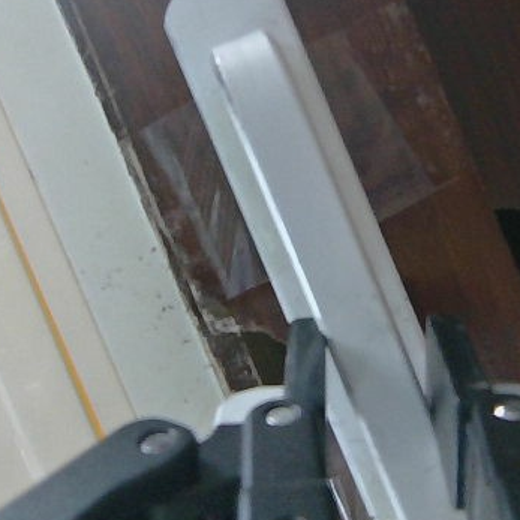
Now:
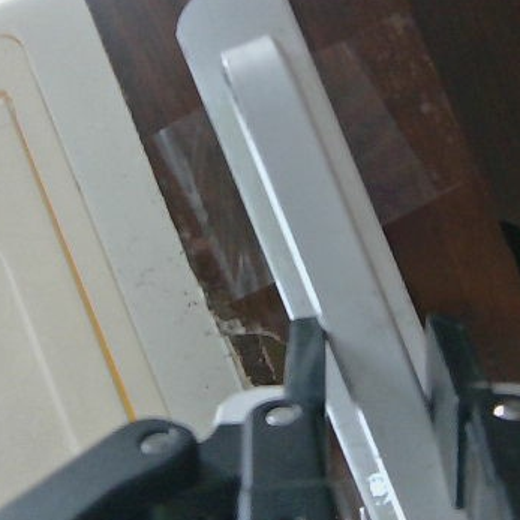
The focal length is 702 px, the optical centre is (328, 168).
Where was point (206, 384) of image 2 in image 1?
[184, 398]
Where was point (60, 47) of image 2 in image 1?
[6, 11]
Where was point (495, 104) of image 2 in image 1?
[513, 76]
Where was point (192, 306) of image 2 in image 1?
[167, 310]
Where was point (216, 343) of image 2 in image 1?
[195, 352]
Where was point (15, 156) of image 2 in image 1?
out of view
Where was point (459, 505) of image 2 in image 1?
on the gripper
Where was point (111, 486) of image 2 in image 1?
on the gripper
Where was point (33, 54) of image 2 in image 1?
out of view
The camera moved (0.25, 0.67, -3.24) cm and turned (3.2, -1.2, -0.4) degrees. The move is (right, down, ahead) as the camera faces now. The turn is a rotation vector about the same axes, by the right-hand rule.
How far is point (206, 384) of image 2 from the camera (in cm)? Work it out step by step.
Same point in image 1: (184, 398)
Lens distortion: small
Without the rotation = (184, 398) rotated by (-3.2, 1.2, 0.4) degrees = (195, 440)
Parallax in y = 440 - 384 = 56 px
Pixels from centre = 440 - 168 = 272 px
Depth = (focal length * move down - pixels from centre * move ahead) / parallax = (702 * 0.67 - 272 * (-3.24)) / 56 = (470.34 - (-881.28)) / 56 = 1351.62 / 56 = 24.1 cm
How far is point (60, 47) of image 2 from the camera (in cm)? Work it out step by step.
Same point in image 1: (6, 11)
Lens distortion: small
Without the rotation = (6, 11) rotated by (-3.2, 1.2, 0.4) degrees = (28, 51)
Parallax in x = 28 - 60 = -32 px
Pixels from centre = 28 - 328 = -300 px
Depth = (focal length * move right - pixels from centre * move ahead) / parallax = (702 * 0.25 - (-300) * (-3.24)) / (-32) = (175.5 - 972) / (-32) = -796.5 / (-32) = 24.9 cm
